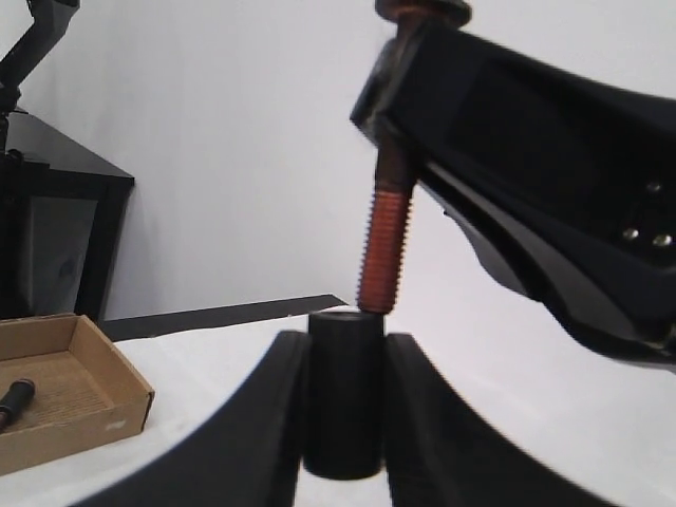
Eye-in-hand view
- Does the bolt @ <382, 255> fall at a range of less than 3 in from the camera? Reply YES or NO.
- NO
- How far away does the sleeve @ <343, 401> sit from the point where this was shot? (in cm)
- approx. 11.1 cm
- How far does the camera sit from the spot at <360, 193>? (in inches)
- approx. 35.8 in
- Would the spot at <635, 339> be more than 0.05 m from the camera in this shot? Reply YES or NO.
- YES
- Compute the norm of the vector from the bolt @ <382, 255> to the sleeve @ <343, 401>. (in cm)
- approx. 3.2 cm
